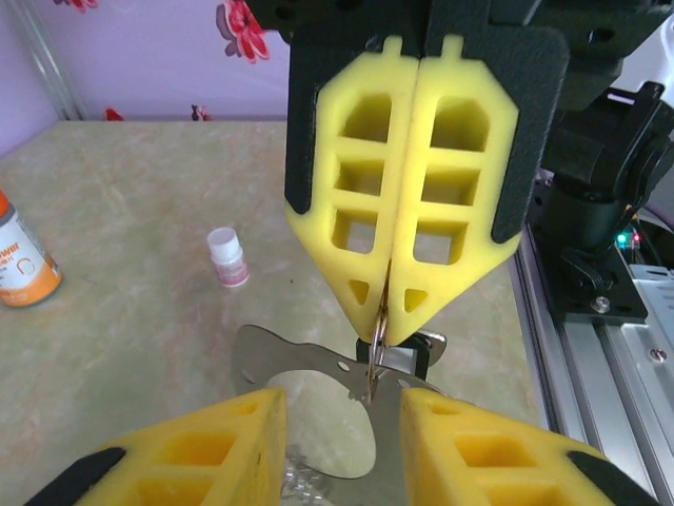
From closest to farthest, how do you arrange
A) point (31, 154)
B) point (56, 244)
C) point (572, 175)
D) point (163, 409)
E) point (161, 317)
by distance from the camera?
1. point (163, 409)
2. point (572, 175)
3. point (161, 317)
4. point (56, 244)
5. point (31, 154)

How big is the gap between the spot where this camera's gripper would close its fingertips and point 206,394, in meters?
0.24

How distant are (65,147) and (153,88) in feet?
0.58

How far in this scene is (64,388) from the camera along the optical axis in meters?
0.32

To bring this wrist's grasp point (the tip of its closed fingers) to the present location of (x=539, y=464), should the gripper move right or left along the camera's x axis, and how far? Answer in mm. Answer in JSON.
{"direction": "right", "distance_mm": 29}

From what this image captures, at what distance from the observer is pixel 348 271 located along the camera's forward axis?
0.308 ft

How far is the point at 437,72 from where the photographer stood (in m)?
0.08

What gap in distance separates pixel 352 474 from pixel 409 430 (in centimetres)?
20.2

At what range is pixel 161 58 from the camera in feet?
2.22

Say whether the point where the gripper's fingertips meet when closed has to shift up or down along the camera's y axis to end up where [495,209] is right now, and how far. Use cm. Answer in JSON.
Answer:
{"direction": "up", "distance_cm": 3.9}

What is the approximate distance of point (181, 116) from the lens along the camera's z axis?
742 mm

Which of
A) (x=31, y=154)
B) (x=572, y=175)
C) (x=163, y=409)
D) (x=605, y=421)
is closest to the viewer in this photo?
(x=605, y=421)

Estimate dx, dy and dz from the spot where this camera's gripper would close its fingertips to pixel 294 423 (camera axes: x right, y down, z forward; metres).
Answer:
(-0.030, 0.087, 0.188)

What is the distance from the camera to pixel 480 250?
0.283 ft

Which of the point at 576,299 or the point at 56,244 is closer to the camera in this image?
the point at 576,299

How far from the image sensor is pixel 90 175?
56.4 centimetres

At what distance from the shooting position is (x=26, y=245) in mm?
359

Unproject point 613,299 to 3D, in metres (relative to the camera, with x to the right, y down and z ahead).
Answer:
(0.224, 0.038, 0.332)

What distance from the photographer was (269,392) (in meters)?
0.09

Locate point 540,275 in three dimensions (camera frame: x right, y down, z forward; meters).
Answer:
(0.182, 0.021, 0.368)

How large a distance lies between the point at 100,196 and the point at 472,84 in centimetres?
55.3

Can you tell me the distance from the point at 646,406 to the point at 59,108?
91.9cm

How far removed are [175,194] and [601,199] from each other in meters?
0.45

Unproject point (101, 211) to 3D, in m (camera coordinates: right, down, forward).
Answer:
(-0.285, -0.050, 0.497)

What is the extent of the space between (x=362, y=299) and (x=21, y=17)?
2.739 feet

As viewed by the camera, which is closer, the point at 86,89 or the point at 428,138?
the point at 428,138

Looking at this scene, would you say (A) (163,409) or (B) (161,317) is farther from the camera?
(B) (161,317)
